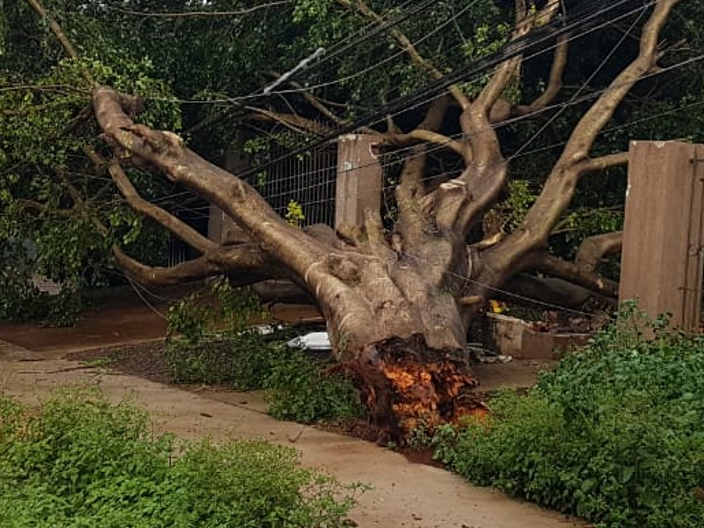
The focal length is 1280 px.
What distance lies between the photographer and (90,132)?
14842mm

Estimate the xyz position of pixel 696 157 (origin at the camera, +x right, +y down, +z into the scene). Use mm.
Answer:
(2963, -911, 10920)

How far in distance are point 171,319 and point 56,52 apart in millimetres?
4620

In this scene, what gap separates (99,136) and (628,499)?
939 cm

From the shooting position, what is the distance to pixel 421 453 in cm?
918

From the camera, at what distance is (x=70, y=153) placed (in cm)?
1565

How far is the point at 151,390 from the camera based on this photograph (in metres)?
12.3

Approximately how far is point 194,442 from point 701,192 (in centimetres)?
473

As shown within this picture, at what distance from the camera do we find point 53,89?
1426 cm

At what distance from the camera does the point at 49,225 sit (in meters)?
14.3

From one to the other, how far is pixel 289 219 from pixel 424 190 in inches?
76.9

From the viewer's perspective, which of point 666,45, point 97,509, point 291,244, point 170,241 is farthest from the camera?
point 170,241

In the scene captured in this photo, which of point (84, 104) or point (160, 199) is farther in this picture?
point (160, 199)

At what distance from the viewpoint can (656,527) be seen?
22.6 ft

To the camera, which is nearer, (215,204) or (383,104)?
(215,204)

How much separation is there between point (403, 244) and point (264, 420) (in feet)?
7.94

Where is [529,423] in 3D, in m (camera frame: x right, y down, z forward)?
(1.10, 0.98, 7.98)

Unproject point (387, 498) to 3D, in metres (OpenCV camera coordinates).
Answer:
(0.22, 1.43, 7.91)

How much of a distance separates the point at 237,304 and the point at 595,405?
5.82 m

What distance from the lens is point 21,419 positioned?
28.2 ft

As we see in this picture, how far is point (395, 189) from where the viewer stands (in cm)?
1389

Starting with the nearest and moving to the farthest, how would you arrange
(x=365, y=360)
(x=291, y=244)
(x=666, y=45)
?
(x=365, y=360)
(x=291, y=244)
(x=666, y=45)

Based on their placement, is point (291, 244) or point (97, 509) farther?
point (291, 244)
